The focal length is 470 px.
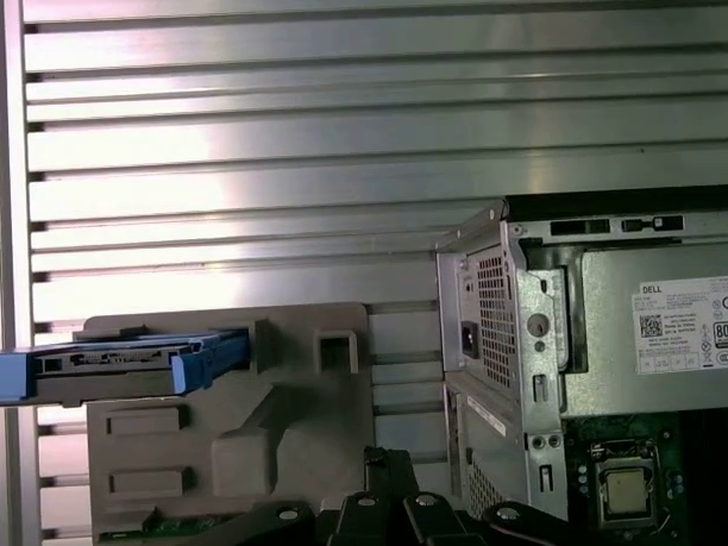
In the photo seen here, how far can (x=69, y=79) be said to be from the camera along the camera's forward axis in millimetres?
372

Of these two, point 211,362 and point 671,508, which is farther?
point 671,508

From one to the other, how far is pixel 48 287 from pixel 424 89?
0.336 metres

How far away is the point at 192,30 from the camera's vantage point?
0.376m

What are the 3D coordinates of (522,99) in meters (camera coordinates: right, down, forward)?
(0.129, -0.141, 0.383)

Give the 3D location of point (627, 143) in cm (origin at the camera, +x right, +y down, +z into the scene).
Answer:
(21.5, -10.6, 38.5)

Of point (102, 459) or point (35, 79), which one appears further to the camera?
point (35, 79)

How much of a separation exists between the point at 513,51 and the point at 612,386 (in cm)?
28.9

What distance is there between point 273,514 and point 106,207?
0.340 meters

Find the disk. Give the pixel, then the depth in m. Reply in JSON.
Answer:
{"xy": [121, 368], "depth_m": 0.210}

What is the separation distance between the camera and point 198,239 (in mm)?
368

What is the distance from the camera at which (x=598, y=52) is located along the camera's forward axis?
388mm

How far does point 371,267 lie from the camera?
371mm

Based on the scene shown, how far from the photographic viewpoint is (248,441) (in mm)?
220

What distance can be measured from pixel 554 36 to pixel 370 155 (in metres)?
0.181

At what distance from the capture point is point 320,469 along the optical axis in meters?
0.355

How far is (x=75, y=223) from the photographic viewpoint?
36.7 cm

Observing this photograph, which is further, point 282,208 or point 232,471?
point 282,208
